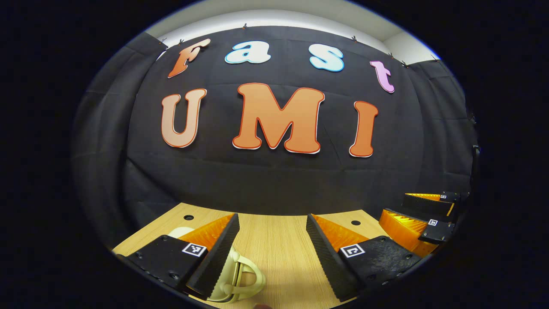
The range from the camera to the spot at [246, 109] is 55.1 cm.
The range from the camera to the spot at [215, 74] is 51.8 cm.
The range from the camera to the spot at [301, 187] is 66.7 cm.
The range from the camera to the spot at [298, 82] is 53.4 cm.
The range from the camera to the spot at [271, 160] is 62.0 cm.
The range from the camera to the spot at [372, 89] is 53.1 cm.
